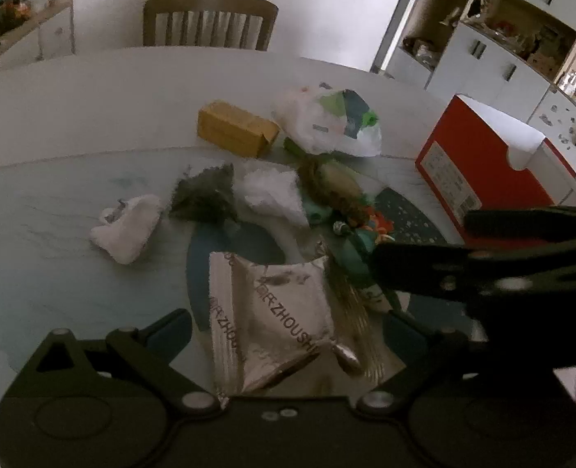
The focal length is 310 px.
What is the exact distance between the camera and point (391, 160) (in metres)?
0.351

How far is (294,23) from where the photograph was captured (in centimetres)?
115.4

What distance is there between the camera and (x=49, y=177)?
0.716 ft

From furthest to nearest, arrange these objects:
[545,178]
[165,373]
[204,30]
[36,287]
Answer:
[204,30] → [545,178] → [36,287] → [165,373]

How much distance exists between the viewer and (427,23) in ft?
6.098

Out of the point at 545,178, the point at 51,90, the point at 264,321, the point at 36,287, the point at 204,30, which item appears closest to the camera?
the point at 264,321

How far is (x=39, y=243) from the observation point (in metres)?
0.180

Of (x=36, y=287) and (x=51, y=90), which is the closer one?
(x=36, y=287)

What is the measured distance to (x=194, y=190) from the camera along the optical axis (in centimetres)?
21.7

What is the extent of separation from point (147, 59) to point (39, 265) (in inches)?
14.77

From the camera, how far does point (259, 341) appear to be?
134mm

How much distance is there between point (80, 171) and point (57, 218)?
0.056 meters

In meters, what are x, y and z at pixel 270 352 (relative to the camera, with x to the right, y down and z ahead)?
(-0.008, 0.053, 0.131)

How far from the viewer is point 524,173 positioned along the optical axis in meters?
0.220

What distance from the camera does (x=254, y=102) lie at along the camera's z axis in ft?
1.187

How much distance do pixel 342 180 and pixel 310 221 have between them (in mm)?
44

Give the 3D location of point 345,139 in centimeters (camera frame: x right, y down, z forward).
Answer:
(5.5, -9.0, 28.1)

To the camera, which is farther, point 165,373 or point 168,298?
point 168,298

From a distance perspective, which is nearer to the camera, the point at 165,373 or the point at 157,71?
the point at 165,373

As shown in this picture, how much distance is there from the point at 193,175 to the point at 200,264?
0.092 m

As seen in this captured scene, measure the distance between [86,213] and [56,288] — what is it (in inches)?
2.69

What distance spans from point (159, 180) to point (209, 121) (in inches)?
2.86

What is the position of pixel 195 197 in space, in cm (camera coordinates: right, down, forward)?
(-6.7, -2.6, 21.4)
